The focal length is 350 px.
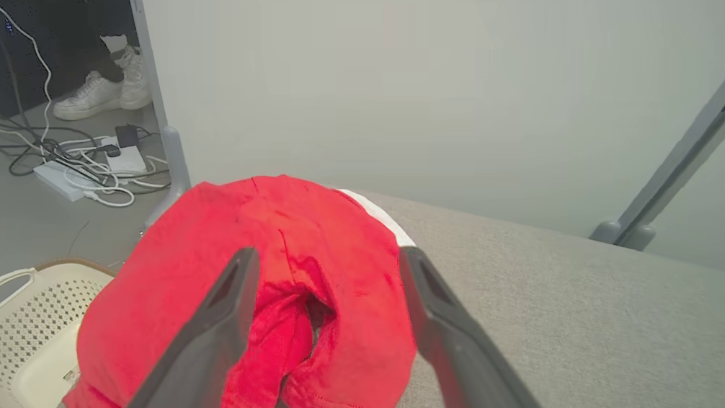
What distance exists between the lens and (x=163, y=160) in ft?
3.440

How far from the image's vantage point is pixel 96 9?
1019 mm

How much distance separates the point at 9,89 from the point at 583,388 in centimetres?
157.9

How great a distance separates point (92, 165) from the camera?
3.203 feet

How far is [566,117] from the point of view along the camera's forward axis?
0.615 m

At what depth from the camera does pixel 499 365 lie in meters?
0.066

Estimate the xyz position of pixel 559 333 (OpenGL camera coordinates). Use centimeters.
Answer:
(17.0, -11.2, -31.8)

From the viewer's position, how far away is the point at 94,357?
0.208 meters

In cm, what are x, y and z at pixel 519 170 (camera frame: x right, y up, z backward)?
(29.2, 6.2, -68.7)

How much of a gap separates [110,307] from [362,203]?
0.253 metres

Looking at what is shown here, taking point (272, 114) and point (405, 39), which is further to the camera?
point (272, 114)

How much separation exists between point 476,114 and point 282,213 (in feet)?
1.513

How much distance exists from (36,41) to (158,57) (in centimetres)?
70.3

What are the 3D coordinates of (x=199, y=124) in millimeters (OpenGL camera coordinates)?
(-342, 167, -728)

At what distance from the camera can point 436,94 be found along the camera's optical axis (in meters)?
0.622

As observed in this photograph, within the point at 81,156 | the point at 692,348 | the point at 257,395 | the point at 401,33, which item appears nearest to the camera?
the point at 257,395

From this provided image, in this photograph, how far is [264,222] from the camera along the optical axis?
0.269 m

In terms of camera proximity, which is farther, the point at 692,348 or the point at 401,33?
the point at 401,33

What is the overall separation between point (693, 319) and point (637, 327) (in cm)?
7.7

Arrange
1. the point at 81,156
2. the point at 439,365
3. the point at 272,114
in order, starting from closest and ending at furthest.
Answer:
1. the point at 439,365
2. the point at 272,114
3. the point at 81,156

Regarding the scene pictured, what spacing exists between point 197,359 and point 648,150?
0.773 meters

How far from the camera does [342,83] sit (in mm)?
630

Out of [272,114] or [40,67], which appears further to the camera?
[40,67]
